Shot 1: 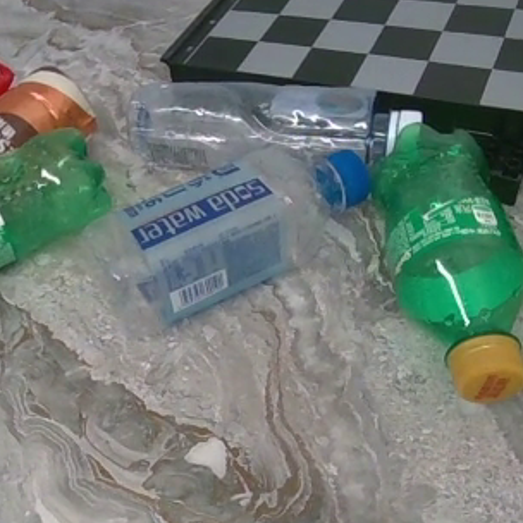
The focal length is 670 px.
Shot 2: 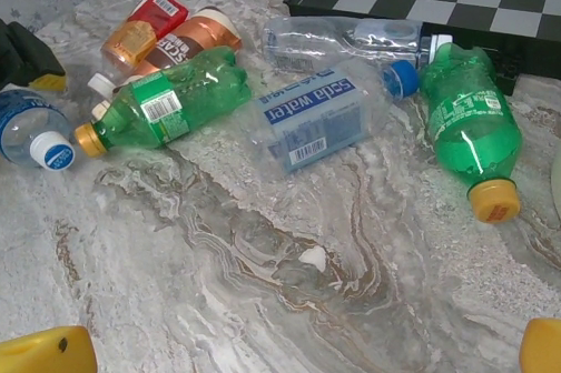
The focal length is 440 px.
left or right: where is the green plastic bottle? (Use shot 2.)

right

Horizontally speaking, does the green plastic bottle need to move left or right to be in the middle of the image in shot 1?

left

